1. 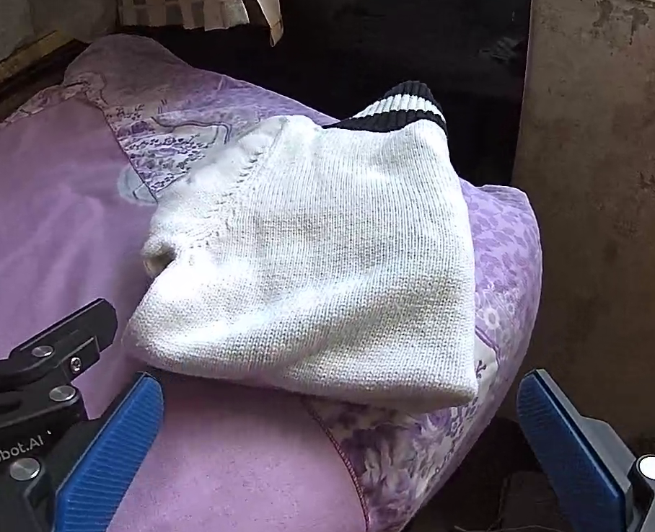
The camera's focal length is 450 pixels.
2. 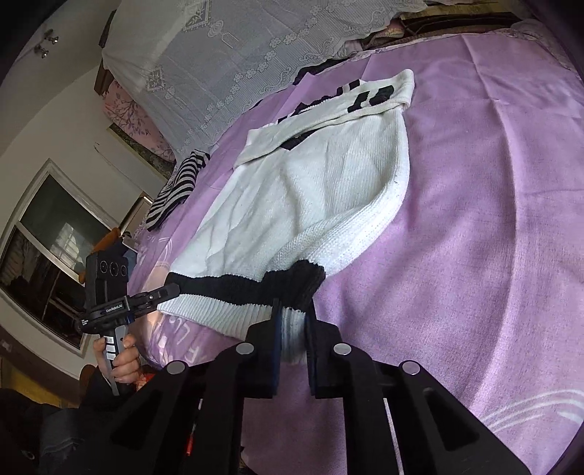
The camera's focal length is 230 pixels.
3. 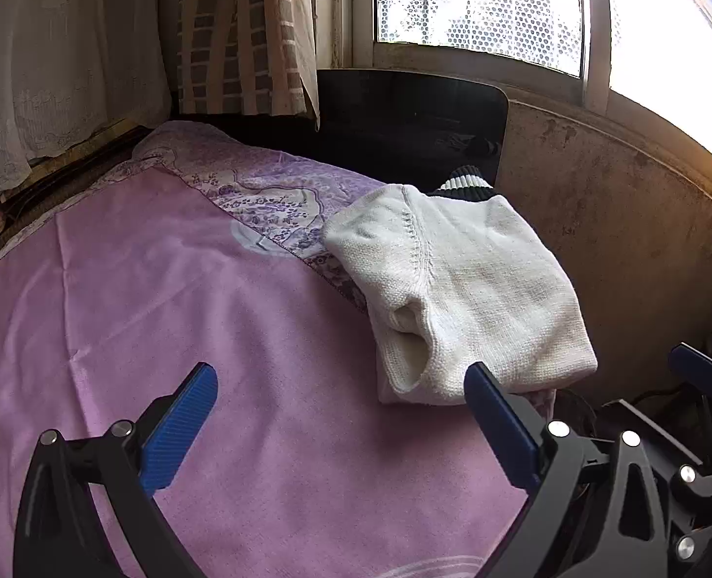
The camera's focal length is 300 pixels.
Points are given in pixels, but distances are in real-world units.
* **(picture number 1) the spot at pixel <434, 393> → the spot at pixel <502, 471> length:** 858 millimetres
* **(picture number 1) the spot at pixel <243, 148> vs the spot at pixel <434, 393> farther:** The spot at pixel <243, 148>
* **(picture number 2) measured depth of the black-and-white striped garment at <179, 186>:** 575 millimetres
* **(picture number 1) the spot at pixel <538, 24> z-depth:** 407 millimetres
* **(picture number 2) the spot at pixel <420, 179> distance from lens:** 153 millimetres
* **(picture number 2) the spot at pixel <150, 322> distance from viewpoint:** 285 millimetres
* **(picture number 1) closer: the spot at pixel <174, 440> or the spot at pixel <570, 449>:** The spot at pixel <570, 449>
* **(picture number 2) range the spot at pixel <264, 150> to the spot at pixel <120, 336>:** 401 millimetres
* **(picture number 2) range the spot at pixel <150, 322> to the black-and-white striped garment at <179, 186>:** 429 millimetres
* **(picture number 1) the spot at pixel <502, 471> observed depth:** 853 millimetres
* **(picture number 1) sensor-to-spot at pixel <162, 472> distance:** 177 millimetres
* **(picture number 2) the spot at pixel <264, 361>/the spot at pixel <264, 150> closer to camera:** The spot at pixel <264, 361>
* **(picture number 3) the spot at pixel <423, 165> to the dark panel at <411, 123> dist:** 86 millimetres
